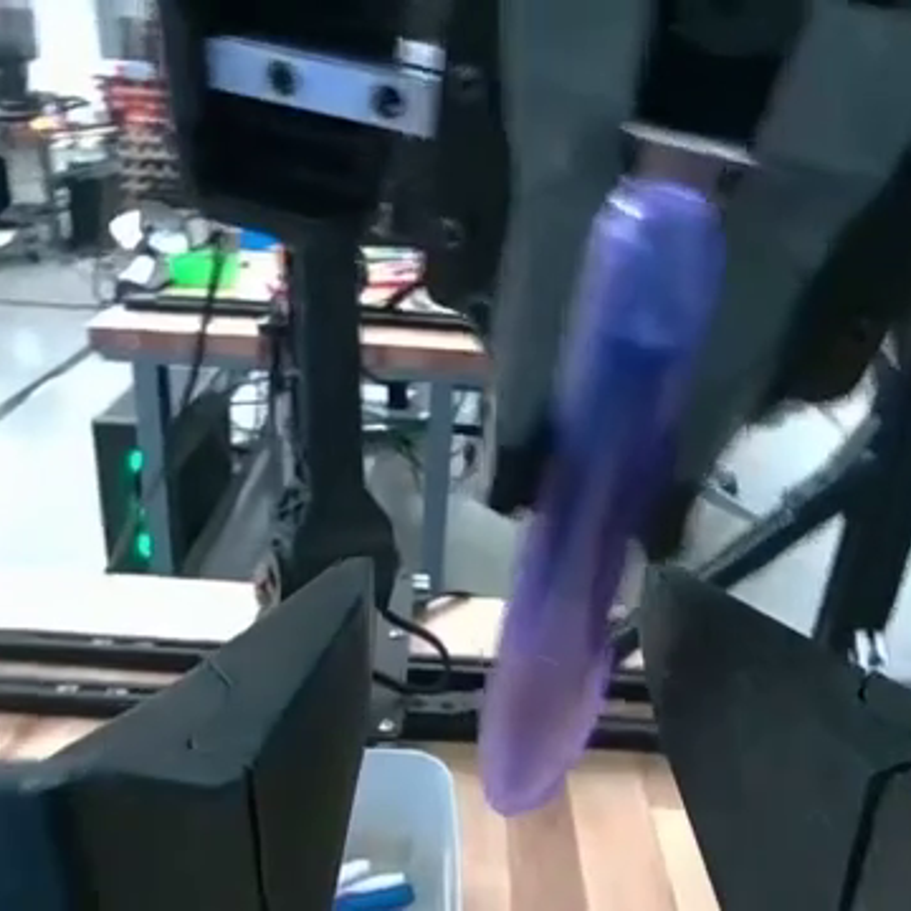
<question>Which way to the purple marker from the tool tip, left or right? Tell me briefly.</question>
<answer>Easy: right.</answer>
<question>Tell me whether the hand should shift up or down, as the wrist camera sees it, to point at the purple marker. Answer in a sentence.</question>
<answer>Camera frame says up.</answer>
